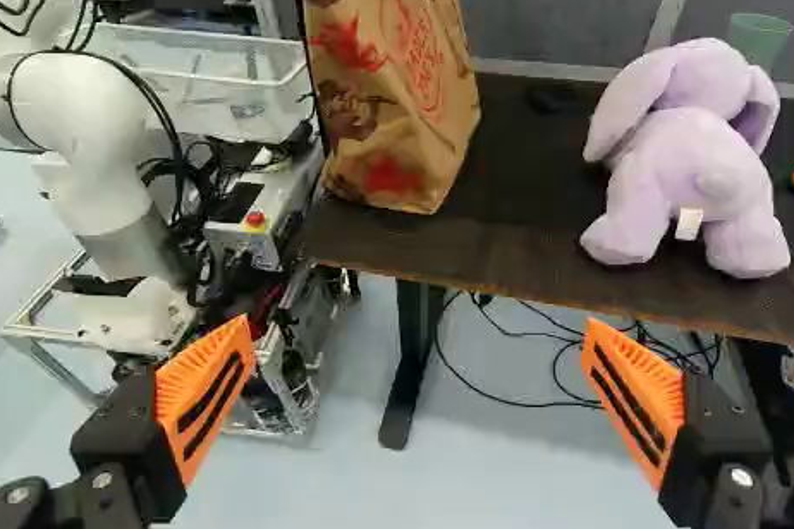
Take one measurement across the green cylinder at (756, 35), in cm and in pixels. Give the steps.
Real size: about 8.8 cm
Edge pixels: (730, 22), (781, 49)
Apparent size = sqrt((781 - 730)^2 + (49 - 22)^2) = 58 px
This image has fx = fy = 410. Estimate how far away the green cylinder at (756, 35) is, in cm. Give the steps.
Distance from the camera = focal length * real size / apparent size = 410 * 8.8 / 58 = 62.2 cm
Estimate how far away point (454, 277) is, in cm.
48.3
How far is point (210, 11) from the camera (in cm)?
279.9
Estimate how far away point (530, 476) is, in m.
0.893
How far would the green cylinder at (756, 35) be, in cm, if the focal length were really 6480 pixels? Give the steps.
Distance from the camera = focal length * real size / apparent size = 6480 * 8.8 / 58 = 983.2 cm
